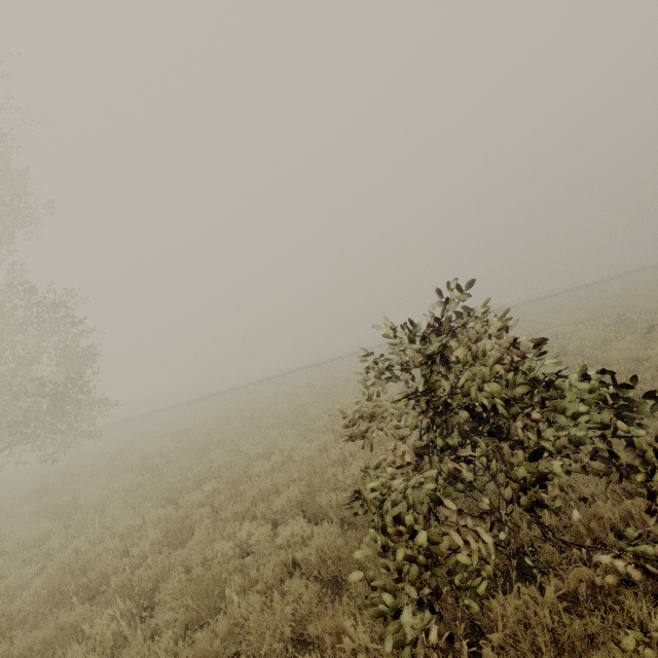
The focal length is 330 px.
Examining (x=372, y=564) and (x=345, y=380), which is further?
(x=345, y=380)

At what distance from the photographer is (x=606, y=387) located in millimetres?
2719

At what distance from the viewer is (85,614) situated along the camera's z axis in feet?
15.2

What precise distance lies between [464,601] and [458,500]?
187 cm

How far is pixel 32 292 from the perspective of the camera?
13109mm

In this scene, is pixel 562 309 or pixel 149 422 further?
pixel 149 422

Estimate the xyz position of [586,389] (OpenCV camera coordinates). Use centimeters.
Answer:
(215, 50, 275)

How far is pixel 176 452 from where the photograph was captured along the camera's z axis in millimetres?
11367

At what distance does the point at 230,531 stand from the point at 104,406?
11.7 m

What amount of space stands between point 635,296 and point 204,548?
22041 millimetres

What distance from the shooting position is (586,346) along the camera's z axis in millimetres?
9742

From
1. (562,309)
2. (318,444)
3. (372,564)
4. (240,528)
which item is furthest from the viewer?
(562,309)

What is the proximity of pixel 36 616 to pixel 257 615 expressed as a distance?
4.41m

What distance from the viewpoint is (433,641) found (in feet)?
7.79

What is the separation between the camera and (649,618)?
2521mm

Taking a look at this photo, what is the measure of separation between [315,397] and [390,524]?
12.1m

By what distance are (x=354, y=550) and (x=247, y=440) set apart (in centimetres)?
722

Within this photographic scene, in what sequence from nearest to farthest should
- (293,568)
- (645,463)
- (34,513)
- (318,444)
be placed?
(645,463) → (293,568) → (318,444) → (34,513)

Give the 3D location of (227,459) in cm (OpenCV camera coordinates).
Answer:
(-276, 354, 896)

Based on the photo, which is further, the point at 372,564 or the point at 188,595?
the point at 188,595

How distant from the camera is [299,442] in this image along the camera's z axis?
864cm

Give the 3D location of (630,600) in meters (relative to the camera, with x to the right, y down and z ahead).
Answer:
(2.34, 2.11, 2.56)
